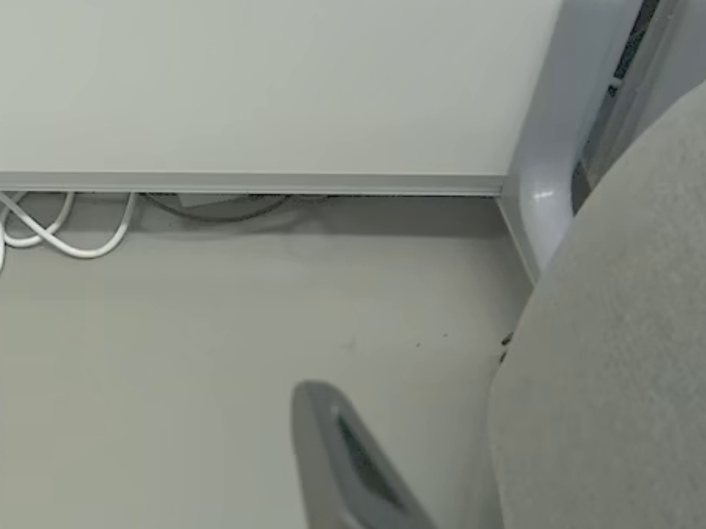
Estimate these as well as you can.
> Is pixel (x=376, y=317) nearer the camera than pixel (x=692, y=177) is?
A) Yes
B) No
B)
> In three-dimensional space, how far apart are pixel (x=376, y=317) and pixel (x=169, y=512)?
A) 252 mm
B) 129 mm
A)
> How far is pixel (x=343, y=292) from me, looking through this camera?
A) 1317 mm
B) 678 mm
B)
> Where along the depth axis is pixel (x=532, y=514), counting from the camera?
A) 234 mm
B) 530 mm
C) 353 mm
C)
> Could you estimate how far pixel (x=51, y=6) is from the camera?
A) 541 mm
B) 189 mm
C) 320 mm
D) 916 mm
A)
